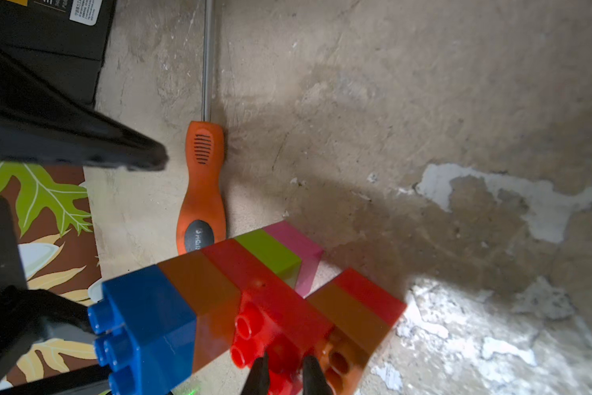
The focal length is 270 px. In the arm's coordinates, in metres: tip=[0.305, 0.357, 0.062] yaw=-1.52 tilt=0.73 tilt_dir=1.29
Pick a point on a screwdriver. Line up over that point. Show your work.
Screwdriver: at (201, 225)
Spot straight below the gripper: (285, 371)
Gap right in the picture ≈ -0.103 m
Gap up in the picture ≈ 0.025 m
Picture right, in the arm's axes = (cos(yaw), sin(yaw)) = (cos(-1.52), sin(-1.52)) = (0.051, -0.999)
Picture up, in the arm's axes = (-sin(yaw), cos(yaw)) = (0.999, 0.051)
Move = gap right · picture right + gap up · picture up = -0.103 · (0.051, -0.999) + 0.025 · (0.999, 0.051) = (0.020, 0.104) m
New position = tip + move = (0.305, 0.357) + (0.020, 0.104) = (0.325, 0.461) m
Length of the move = √(0.020² + 0.104²) = 0.106 m
Already lined up (within 0.02 m)? 0.106 ≥ 0.02, so no
